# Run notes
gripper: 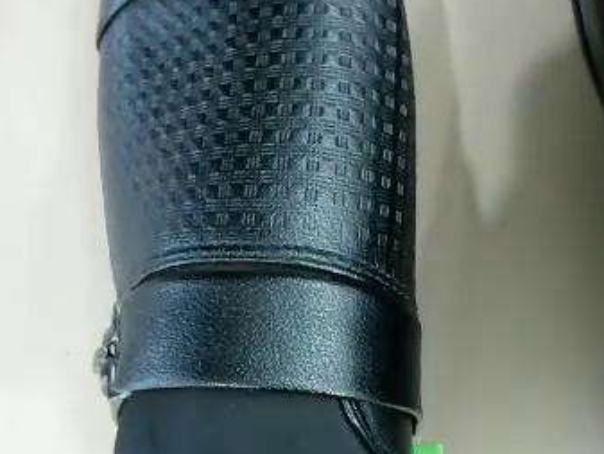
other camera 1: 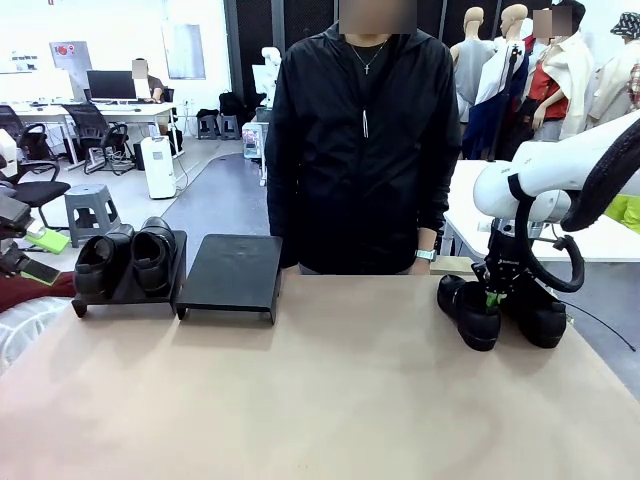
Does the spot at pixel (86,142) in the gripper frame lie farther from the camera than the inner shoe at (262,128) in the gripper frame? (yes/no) Yes.
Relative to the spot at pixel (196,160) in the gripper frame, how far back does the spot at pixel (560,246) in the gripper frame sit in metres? Around 0.048 metres.
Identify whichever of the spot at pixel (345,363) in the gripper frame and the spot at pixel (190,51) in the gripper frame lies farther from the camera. The spot at pixel (190,51) in the gripper frame.
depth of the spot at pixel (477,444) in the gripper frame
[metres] Around 0.215 metres.
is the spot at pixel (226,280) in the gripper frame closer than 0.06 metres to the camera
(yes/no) No.
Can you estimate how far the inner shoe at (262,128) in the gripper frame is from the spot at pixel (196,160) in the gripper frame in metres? Around 0.016 metres.
